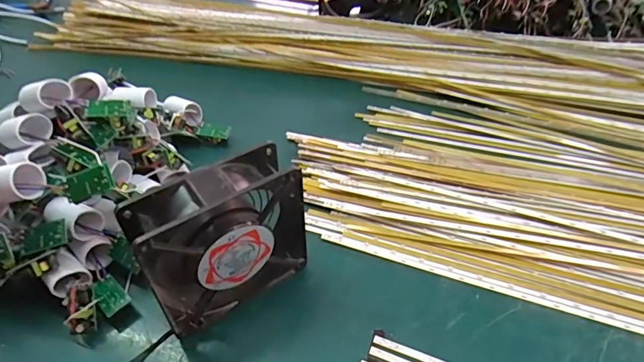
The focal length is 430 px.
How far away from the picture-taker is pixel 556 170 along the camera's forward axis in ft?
1.476

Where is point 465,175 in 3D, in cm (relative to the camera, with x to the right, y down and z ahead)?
(14.6, -0.6, 44.2)

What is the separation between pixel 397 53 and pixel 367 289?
37.1cm

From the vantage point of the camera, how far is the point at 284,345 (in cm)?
33.7

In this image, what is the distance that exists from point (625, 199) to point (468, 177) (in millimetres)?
149

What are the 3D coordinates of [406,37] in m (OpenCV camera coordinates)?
(0.124, -0.211, 0.637)

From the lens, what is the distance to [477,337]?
0.335 m

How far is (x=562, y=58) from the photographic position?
0.589 m

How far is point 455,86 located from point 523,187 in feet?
0.636

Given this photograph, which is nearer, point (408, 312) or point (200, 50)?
point (408, 312)

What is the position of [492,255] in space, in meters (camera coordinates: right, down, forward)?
(0.151, 0.067, 0.386)

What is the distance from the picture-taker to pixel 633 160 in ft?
1.566

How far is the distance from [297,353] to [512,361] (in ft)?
0.523

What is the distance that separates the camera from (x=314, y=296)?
0.363 m

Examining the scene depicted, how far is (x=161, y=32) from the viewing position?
2.166 feet

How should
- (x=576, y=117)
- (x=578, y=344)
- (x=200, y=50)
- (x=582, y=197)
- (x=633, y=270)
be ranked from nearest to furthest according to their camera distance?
(x=578, y=344)
(x=633, y=270)
(x=582, y=197)
(x=576, y=117)
(x=200, y=50)

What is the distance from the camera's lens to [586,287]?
1.189 ft

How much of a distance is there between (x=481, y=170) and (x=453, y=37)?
271mm

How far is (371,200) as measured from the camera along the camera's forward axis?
1.395ft

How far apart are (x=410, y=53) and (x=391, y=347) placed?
1.383 feet

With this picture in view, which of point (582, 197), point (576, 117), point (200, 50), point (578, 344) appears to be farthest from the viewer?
point (200, 50)

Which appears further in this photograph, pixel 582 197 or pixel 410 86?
pixel 410 86

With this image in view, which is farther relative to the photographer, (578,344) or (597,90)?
(597,90)
